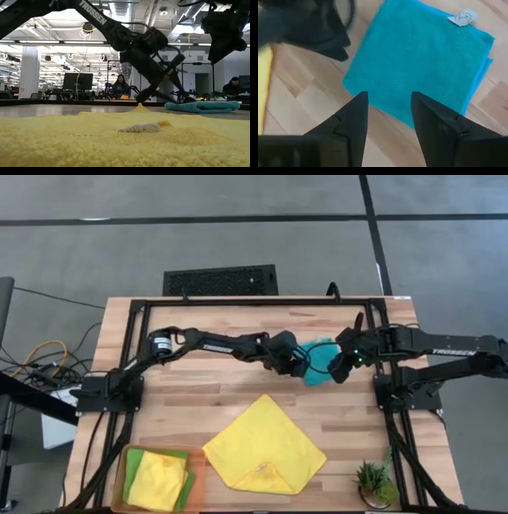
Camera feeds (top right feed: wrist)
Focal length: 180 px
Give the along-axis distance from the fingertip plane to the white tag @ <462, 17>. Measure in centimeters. I'd say 16.0 centimeters.
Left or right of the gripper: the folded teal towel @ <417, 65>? Confirmed: right.
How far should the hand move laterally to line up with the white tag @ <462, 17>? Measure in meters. I'd say 0.111 meters right.
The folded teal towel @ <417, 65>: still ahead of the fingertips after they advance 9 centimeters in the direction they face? yes
